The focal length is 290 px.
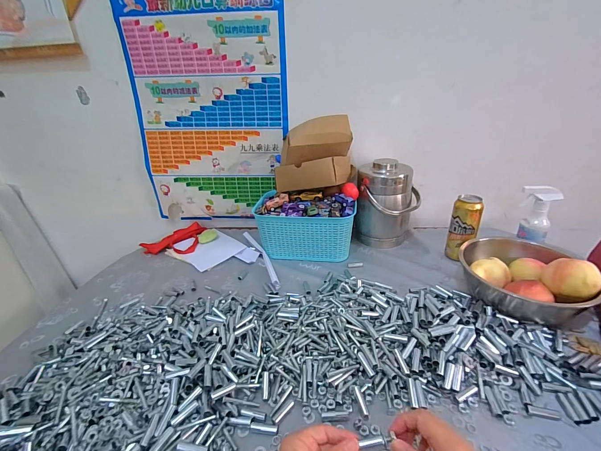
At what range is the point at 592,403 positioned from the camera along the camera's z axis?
0.412 m

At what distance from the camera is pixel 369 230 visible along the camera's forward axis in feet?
2.741

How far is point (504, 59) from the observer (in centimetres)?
76.8

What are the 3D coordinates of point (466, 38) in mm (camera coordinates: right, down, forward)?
(428, -483, 734)

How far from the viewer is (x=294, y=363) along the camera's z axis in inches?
18.88

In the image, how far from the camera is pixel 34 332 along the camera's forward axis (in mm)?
603

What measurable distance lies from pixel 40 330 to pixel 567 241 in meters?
1.508

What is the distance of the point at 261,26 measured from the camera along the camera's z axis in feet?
2.460

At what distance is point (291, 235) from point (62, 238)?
991 mm

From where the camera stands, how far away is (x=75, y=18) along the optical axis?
795 millimetres

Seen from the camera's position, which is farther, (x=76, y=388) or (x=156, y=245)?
(x=156, y=245)

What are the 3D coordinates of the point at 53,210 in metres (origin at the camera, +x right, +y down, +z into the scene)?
(-0.937, -0.058, 1.080)

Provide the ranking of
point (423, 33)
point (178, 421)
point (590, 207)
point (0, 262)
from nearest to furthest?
1. point (178, 421)
2. point (423, 33)
3. point (590, 207)
4. point (0, 262)

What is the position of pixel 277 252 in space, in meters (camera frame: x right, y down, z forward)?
(-0.065, 0.074, 0.796)

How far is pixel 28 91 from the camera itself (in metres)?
0.877

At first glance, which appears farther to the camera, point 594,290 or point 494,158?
point 494,158

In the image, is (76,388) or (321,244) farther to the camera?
(321,244)

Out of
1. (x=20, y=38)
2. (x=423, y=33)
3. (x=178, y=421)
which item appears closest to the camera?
(x=178, y=421)

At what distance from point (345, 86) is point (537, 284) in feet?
2.156

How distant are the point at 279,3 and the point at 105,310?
2.816 ft

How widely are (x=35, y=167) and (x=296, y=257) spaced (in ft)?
3.233

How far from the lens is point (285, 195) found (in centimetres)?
80.0

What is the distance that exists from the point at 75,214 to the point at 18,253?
0.274 m
